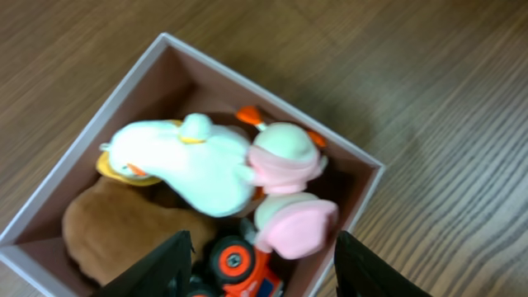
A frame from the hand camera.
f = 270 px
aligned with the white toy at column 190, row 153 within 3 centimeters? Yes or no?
no
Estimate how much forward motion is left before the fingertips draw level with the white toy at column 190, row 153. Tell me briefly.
Around 10.6 centimeters to go.
